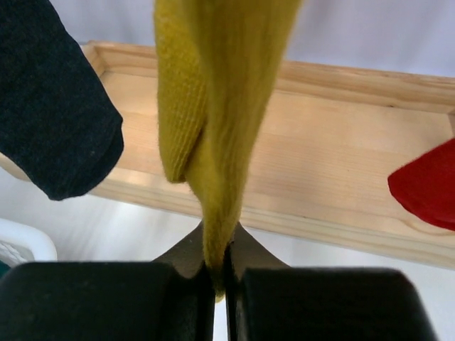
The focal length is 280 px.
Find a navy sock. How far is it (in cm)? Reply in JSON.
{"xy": [60, 121], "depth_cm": 15.1}
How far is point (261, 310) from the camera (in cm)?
3.1
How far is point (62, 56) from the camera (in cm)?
14.9
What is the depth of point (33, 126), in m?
0.135
